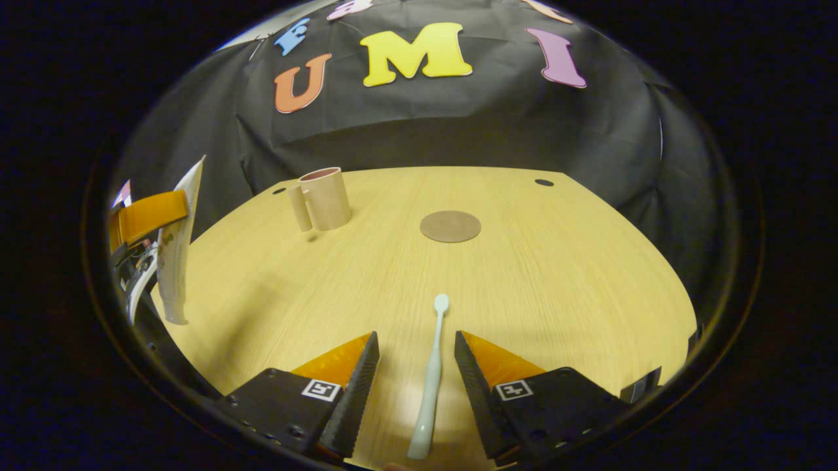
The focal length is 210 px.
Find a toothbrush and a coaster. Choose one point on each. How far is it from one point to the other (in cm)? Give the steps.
Toothbrush: pixel (432, 373), depth ≈ 13.4 cm
Coaster: pixel (451, 226), depth ≈ 33.3 cm
Gap in the image plane ≈ 14.9 cm
Depth gap = 33.3 − 13.4 = 19.9 cm
Straight-line distance = √(gap in the image plane² + depth gap²) = √(14.9² + 19.9²) = 24.9 cm
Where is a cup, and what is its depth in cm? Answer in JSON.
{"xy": [325, 198], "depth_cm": 31.0}
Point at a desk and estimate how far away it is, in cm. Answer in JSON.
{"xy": [556, 294], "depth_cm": 19.7}
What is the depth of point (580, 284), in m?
0.202
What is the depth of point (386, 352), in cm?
16.1
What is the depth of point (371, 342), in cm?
12.3
